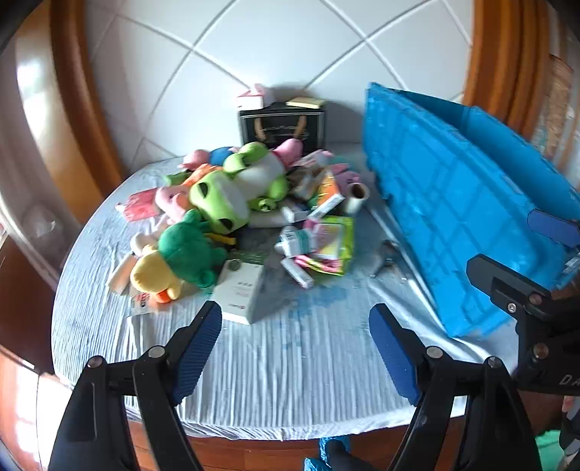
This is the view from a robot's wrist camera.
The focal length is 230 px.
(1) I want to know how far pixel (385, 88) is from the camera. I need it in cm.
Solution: 40.8 centimetres from the camera.
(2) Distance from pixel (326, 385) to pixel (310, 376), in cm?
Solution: About 3.0 centimetres.
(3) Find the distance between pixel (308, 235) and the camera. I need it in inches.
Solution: Somewhere near 17.1 inches.
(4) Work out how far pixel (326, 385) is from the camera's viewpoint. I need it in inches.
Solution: Roughly 12.1 inches.
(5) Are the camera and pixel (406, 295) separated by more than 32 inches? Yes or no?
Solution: no
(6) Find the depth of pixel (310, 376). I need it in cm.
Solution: 31.7 centimetres or so.
